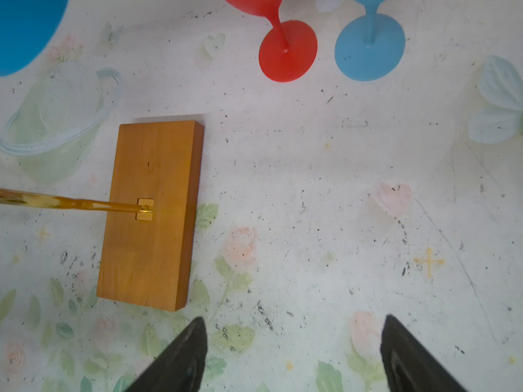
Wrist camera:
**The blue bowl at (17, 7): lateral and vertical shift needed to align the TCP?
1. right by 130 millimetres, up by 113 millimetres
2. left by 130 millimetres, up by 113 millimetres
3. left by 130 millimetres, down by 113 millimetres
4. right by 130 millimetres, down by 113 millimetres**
2

